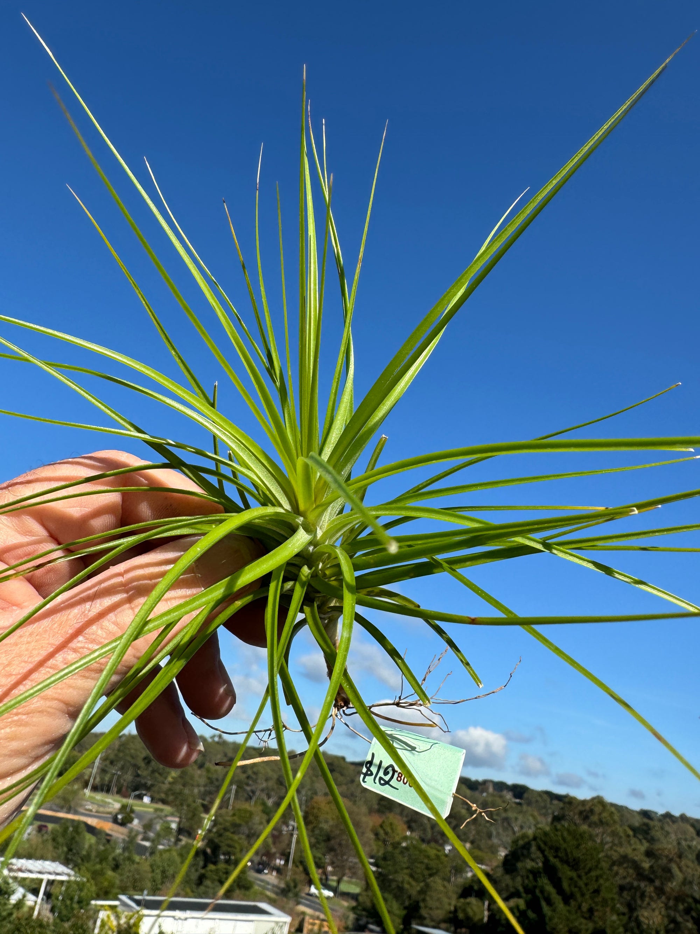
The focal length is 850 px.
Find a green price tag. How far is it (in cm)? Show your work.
Position in the image: (421, 764)
Edges: (364, 762), (458, 778)
Size in the image = √((458 − 364)² + (778 − 762)²) = 95 px
Physical size ≈ 3.3 cm
Distance from the camera = focal length × physical size ÷ size in the image = 850 × 3.3 ÷ 95 = 29.5 cm
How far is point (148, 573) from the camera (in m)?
0.288
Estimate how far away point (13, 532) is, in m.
0.295
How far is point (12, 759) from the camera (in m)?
0.284
